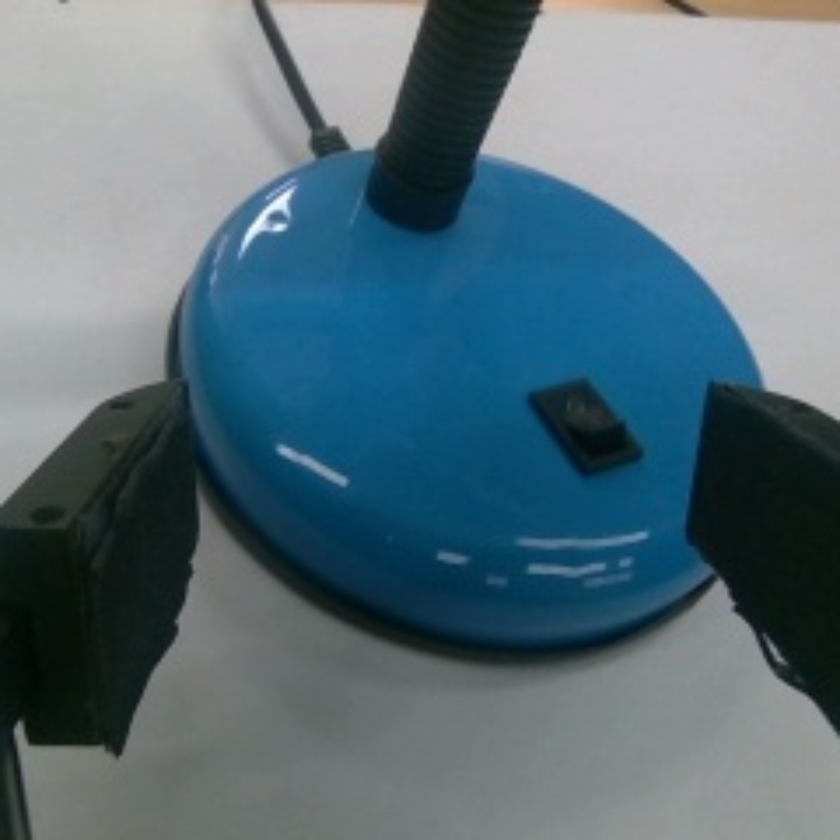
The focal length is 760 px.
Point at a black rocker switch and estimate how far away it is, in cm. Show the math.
Position in the image: (586, 421)
Opposite edges: (555, 386), (614, 464)
Apparent span = √((614 - 555)² + (464 - 386)²) = 98 px
Real span ≈ 2.0 cm
Distance = focal length · real span / apparent span = 760 · 2.0 / 98 = 15.5 cm
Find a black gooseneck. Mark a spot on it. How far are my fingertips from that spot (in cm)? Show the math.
Where the fingertips would meet: at (435, 433), depth ≈ 11.2 cm
Black gooseneck: at (449, 106), depth ≈ 16.3 cm
Ahead = object depth - fingertip depth = 16.3 - 11.2 = 5.1 cm
Right of the fingertips ≈ 0.8 cm
Down from the fingertips ≈ -6.9 cm
Straight-line distance = √(ahead² + right² + down²) = √(5.1² + 0.8² + (-6.9)²) = 8.6 cm
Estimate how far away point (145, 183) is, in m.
0.216
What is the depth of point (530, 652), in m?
0.147
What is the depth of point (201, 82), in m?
0.254
